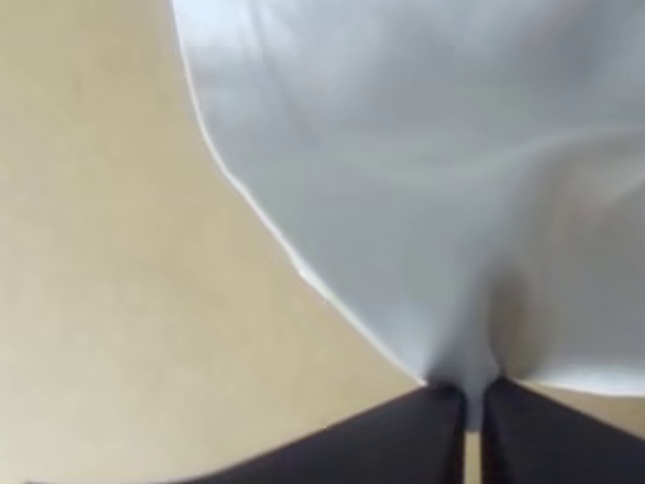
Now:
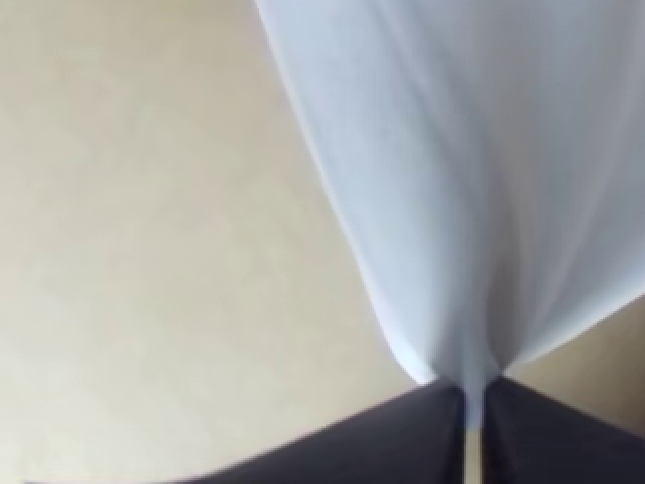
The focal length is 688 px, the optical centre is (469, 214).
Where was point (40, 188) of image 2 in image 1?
out of view
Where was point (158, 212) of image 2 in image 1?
[73, 421]
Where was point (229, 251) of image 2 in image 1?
[126, 465]
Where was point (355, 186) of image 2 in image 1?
[236, 432]
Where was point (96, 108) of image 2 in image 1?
[35, 325]
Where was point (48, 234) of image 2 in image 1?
out of view
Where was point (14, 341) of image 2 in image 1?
out of view
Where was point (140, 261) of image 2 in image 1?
[53, 455]
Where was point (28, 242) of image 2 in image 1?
out of view
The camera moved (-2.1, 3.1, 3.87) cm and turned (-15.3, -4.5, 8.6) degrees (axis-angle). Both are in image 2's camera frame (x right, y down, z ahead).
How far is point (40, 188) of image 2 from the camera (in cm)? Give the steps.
Same point in image 1: out of view, so can't triangulate
Depth by eye ≈ 16.0 cm
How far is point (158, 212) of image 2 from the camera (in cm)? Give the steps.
Same point in image 1: (73, 421)
Lens distortion: too large to triangulate
Depth by eye ≈ 17.0 cm
